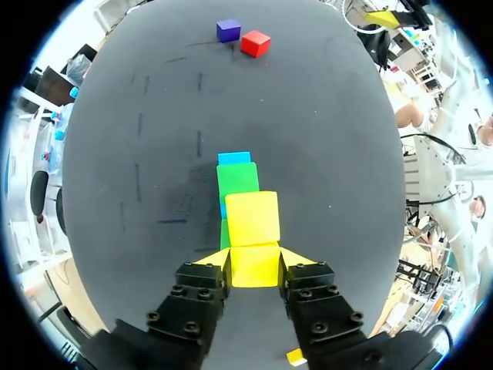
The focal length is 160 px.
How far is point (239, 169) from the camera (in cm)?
12.1
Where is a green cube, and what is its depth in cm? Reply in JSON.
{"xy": [239, 177], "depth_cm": 12.1}
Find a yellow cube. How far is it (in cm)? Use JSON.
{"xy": [252, 212], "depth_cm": 9.3}
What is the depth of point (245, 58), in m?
0.182
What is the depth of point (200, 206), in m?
0.175
